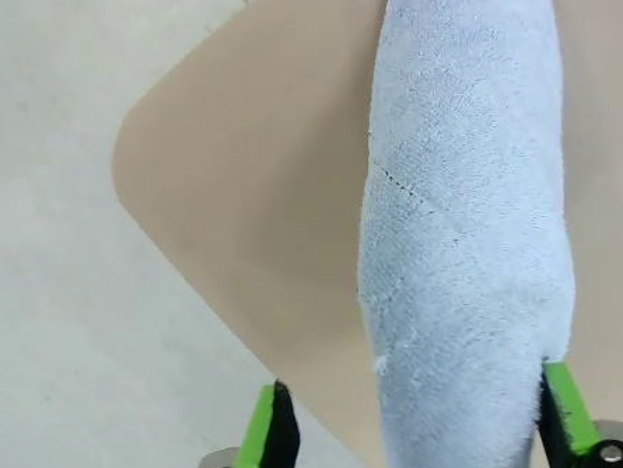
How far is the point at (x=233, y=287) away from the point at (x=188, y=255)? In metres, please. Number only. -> 0.03
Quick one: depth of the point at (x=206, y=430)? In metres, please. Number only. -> 1.42
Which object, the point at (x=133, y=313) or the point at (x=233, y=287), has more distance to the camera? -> point at (x=133, y=313)
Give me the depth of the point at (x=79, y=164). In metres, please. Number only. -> 1.18
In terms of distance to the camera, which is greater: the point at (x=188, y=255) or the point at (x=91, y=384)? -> point at (x=91, y=384)
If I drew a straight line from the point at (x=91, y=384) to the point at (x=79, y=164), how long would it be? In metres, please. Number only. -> 0.67
